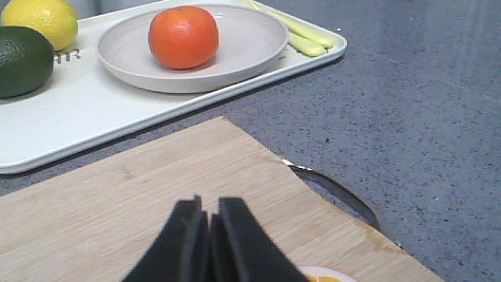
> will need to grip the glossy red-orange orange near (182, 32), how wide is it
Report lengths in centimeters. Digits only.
6.7
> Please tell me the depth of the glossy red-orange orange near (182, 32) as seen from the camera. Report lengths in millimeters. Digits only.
483
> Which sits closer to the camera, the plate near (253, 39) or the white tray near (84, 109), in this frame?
white tray
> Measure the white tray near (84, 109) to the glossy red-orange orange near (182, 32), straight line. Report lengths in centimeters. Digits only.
11.4
